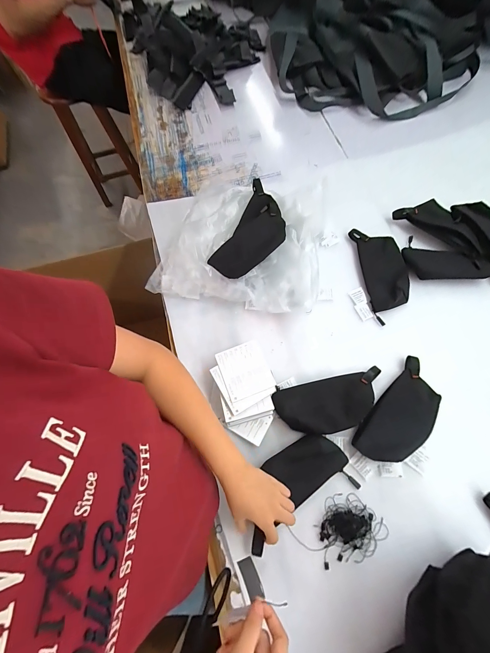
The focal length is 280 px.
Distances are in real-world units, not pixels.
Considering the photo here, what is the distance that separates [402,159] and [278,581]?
3.266ft

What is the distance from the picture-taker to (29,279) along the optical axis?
0.731 feet

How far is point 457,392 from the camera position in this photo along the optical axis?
554 millimetres

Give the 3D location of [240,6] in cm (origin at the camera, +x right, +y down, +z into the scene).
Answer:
(-2.3, -167.3, 143.9)

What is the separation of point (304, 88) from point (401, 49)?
12.17 inches

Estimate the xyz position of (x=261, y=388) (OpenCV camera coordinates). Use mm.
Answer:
(31, 117, 521)

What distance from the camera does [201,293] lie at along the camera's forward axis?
0.656m

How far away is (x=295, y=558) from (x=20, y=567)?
0.446 metres

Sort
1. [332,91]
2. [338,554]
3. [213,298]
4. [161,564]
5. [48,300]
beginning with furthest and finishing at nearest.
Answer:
[332,91], [213,298], [338,554], [161,564], [48,300]

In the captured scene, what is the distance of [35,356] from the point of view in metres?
0.193

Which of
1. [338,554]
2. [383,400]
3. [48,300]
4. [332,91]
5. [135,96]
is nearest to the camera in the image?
[48,300]

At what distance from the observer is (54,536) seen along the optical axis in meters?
0.171

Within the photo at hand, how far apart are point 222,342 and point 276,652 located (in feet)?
1.486

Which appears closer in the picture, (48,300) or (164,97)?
(48,300)

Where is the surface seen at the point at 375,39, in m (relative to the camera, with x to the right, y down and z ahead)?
(0.414, -0.910, 0.872)

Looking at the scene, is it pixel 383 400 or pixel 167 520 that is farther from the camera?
pixel 383 400

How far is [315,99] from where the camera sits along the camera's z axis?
973mm

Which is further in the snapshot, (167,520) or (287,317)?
(287,317)

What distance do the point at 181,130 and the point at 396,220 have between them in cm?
75.8

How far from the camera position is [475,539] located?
44.8cm

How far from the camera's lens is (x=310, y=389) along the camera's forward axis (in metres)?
0.543

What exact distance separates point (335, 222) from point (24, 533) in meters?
0.751

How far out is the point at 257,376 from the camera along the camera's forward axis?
0.532 metres
